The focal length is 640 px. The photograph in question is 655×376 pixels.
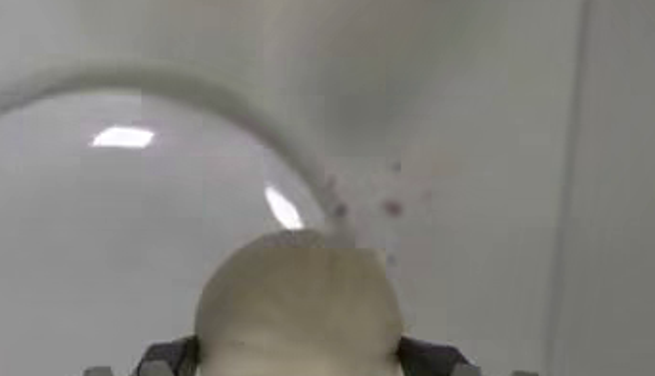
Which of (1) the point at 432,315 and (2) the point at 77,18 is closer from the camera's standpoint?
(2) the point at 77,18

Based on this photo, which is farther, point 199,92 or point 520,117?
point 520,117

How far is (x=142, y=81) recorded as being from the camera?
1.387 feet

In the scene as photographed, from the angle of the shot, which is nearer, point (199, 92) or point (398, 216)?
point (199, 92)

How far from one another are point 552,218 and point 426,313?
0.454ft

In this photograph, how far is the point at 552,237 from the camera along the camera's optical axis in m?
0.534

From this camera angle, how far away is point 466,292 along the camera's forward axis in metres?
0.501

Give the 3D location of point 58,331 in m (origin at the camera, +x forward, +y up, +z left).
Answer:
(0.386, -0.091, 0.172)

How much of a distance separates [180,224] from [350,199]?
127 mm

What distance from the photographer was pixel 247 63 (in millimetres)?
450

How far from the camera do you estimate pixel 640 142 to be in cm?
50.1

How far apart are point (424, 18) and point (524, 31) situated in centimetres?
9.0

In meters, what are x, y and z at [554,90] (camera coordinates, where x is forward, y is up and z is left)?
(0.541, 0.080, -0.185)

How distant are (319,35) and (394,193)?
0.426 ft

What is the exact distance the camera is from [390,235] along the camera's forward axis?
480 mm

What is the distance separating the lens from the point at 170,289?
0.413 meters

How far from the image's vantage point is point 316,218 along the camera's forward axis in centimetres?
43.5
